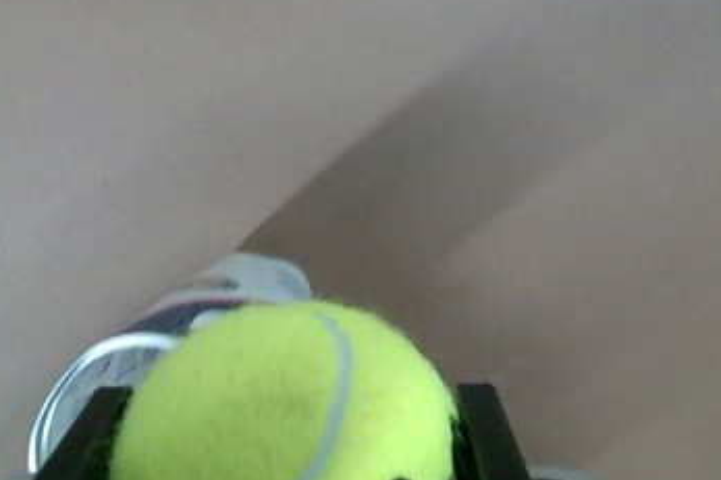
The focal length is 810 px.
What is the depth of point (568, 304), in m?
0.447
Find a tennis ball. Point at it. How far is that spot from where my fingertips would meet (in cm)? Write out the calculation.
Where the fingertips would meet: pixel (294, 416), depth ≈ 16.4 cm
Tennis ball: pixel (289, 474), depth ≈ 11.3 cm
Forward = object depth - fingertip depth = 11.3 - 16.4 = -5.1 cm
Right of the fingertips ≈ 0.3 cm
Down from the fingertips ≈ -1.0 cm
Distance = √(forward² + right² + down²) = √((-5.1)² + 0.3² + (-1.0)²) = 5.2 cm
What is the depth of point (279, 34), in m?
0.432
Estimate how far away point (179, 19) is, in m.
0.433
